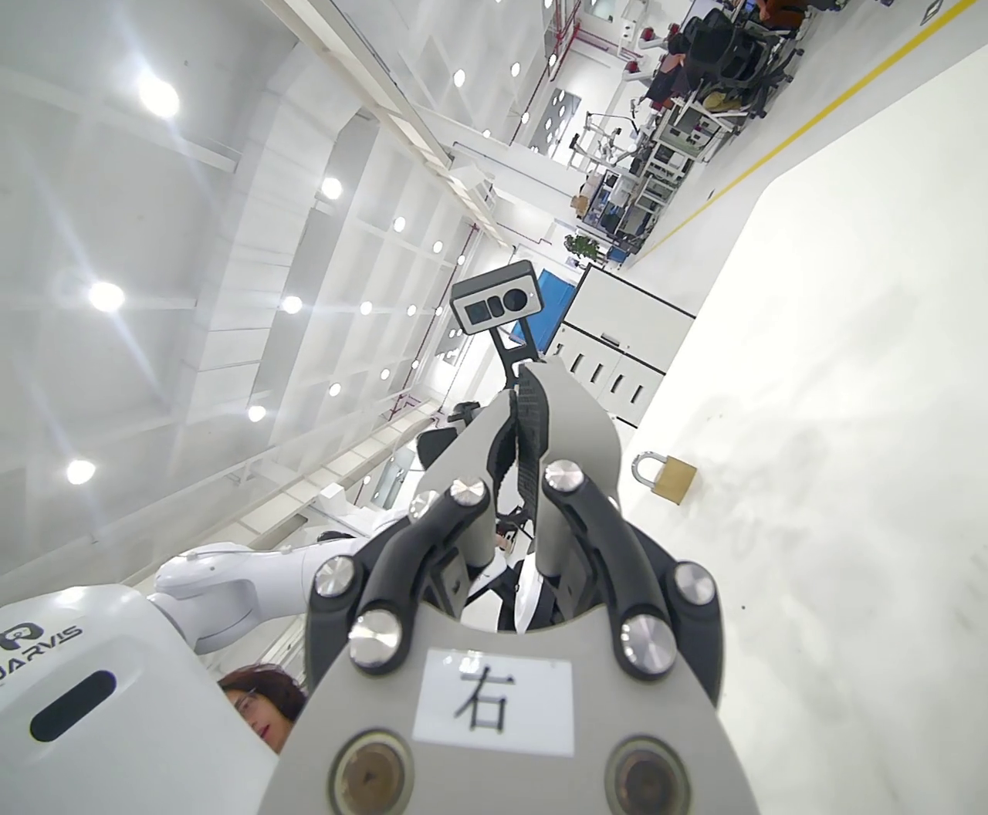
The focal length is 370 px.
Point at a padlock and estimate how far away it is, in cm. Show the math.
Position in the image: (674, 479)
Edge pixels: (652, 491), (670, 456)
Span in the image = √((670 - 652)² + (491 - 456)²) = 39 px
Physical span ≈ 4.3 cm
Distance from the camera = focal length × physical span / span in the image = 370 × 4.3 / 39 = 40.8 cm
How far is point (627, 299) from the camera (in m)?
2.12
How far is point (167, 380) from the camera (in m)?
3.06
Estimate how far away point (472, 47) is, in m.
4.43
